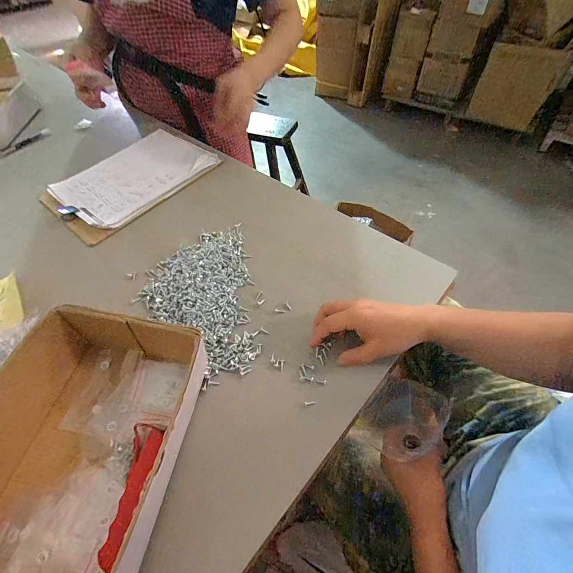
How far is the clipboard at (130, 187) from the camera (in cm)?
64.9
